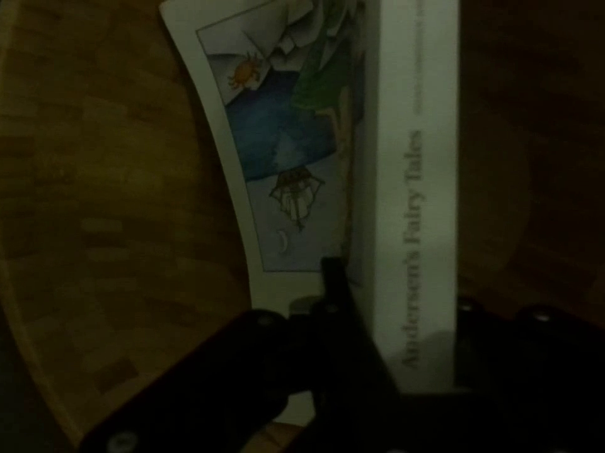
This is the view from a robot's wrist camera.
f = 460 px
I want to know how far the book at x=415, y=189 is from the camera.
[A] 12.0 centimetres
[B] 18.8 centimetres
[A]
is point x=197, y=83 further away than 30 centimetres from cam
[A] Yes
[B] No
[B]
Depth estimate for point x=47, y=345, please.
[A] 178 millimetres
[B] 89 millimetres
[A]
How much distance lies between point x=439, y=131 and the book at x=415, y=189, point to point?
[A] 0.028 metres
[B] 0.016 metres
[B]
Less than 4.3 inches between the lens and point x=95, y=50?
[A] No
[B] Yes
[A]
